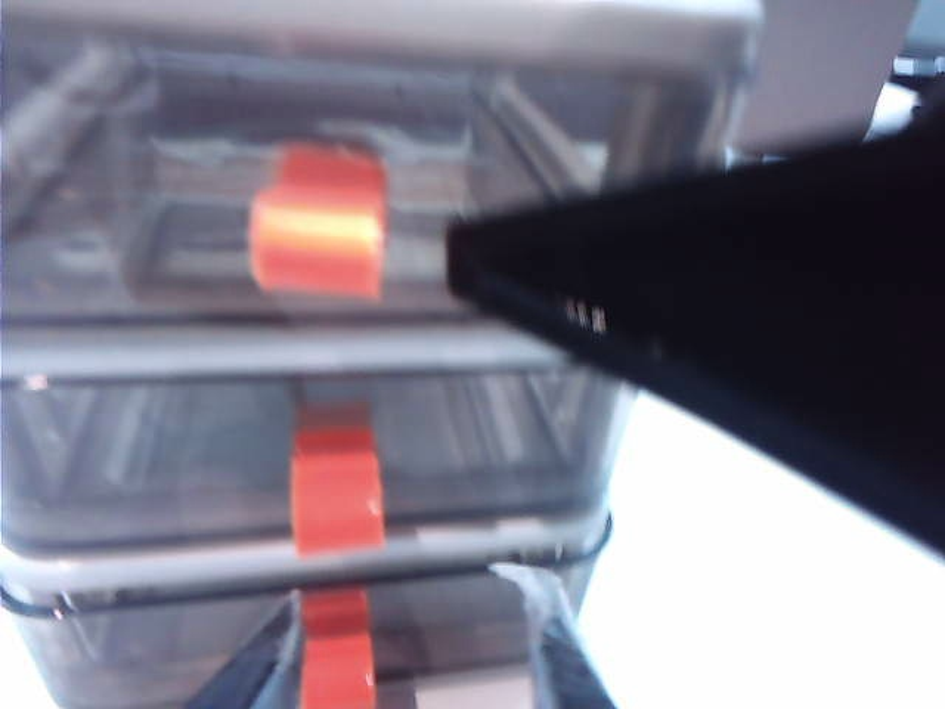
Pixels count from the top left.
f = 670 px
does the drawer near (x=177, y=442) fall within 3 centimetres of gripper tips
Answer in JSON. Answer: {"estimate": false}
